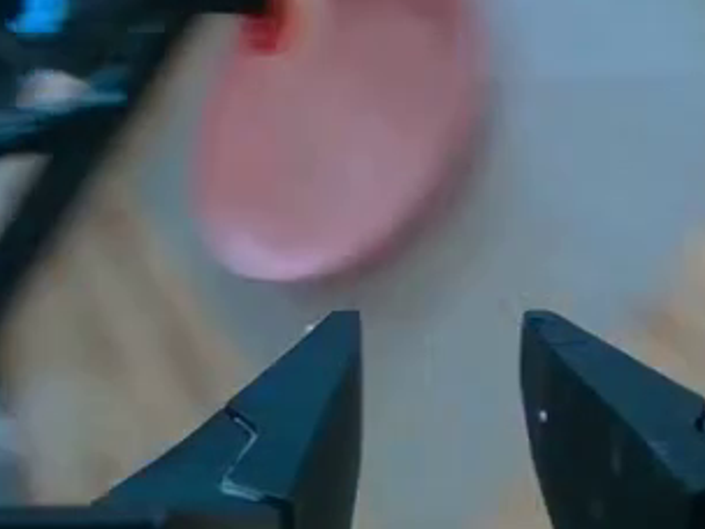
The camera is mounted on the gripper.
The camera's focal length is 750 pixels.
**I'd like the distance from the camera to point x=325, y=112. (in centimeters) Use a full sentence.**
Point x=325, y=112 sits 40.4 centimeters from the camera.

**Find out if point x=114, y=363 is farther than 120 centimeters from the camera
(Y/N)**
N

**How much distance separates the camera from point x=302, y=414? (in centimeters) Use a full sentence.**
The camera sees point x=302, y=414 at a depth of 7.4 centimeters.

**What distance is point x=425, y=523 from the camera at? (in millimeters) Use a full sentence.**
The distance between the lens and point x=425, y=523 is 307 millimeters.

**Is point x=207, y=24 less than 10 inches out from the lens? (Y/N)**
N

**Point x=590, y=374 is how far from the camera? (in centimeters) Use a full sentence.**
The distance from the camera to point x=590, y=374 is 8.3 centimeters.

